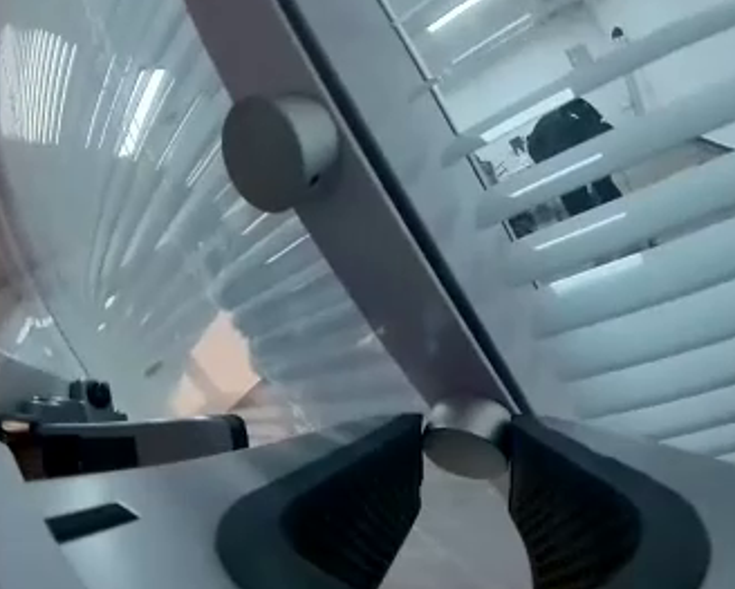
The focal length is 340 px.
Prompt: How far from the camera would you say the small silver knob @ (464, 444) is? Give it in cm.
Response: Approximately 10.4 cm.

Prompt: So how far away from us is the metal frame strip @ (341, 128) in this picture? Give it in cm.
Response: It's roughly 9.6 cm from the lens.

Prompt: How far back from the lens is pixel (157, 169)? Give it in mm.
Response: Depth: 198 mm.

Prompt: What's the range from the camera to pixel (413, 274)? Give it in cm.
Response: About 10.4 cm from the camera.

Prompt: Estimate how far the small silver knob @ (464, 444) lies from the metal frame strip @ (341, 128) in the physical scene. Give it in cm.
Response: 10.6 cm or so.

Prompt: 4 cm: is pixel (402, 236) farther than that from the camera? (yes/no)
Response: Yes

